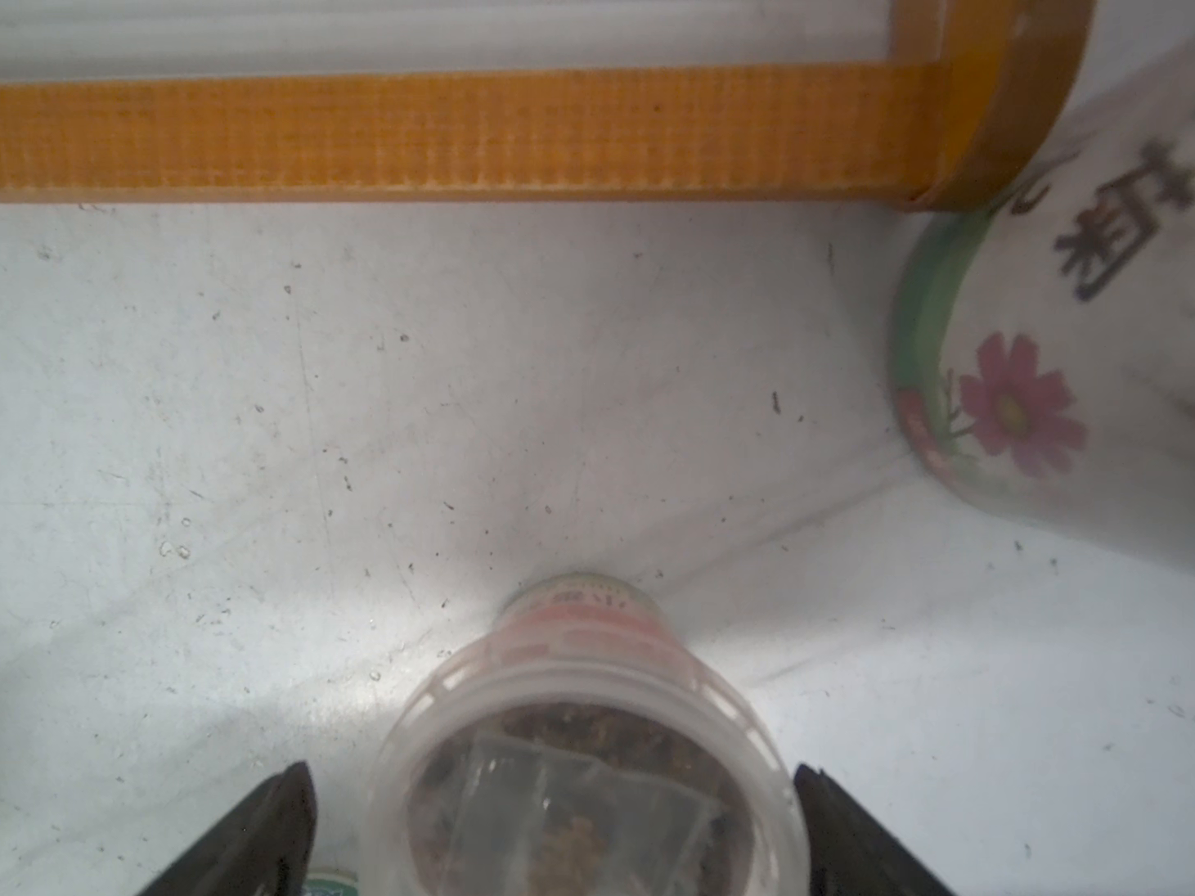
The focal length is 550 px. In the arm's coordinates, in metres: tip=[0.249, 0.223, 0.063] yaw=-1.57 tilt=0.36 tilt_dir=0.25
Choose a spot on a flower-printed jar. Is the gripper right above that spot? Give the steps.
Flower-printed jar: at (1043, 365)
Spot straight below the gripper: (568, 673)
Error right in the picture ≈ 0.074 m
Error up in the picture ≈ 0.070 m
Picture right, in the arm's axes = (cos(yaw), sin(yaw)) = (cos(-1.57), sin(-1.57)) = (0.001, -1.000)
Picture up, in the arm's axes = (-sin(yaw), cos(yaw)) = (1.000, 0.001)
Move = error right · picture right + error up · picture up = 0.074 · (0.001, -1.000) + 0.070 · (1.000, 0.001) = (0.070, -0.074) m
Goal = tip + move = (0.249, 0.223) + (0.070, -0.074) = (0.319, 0.149) m
Distance to move = √(0.070² + (-0.074)²) = 0.102 m
Lined up (within 0.02 m)? 0.102 ≥ 0.02, so no
